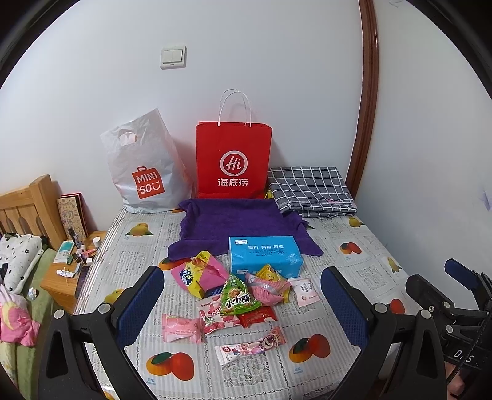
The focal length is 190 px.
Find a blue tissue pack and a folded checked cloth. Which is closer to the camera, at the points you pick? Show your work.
Blue tissue pack: at (264, 257), depth ≈ 38.4 cm
Folded checked cloth: at (311, 191), depth ≈ 67.5 cm
Comparison: 38.4 < 67.5
Answer: blue tissue pack
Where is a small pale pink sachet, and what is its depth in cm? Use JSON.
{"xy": [306, 289], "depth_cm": 37.3}
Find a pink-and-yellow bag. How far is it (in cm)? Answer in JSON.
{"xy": [200, 274], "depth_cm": 34.0}
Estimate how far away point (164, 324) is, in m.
0.274
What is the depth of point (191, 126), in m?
0.599
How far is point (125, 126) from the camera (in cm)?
38.0
